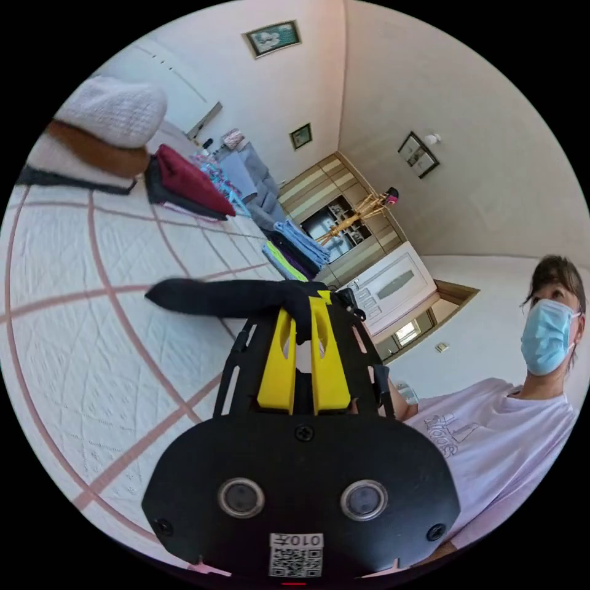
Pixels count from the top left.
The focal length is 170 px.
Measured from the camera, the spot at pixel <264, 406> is 6 cm away.
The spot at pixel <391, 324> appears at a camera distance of 286 cm.
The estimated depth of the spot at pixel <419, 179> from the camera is 219 cm.
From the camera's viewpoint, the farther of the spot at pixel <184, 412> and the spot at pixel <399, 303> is the spot at pixel <399, 303>.
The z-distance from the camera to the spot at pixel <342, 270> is 463 cm.
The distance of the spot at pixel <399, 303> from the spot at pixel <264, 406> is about 325 cm.
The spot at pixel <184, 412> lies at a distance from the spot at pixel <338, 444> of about 27 cm.
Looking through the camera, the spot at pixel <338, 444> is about 4 cm away.
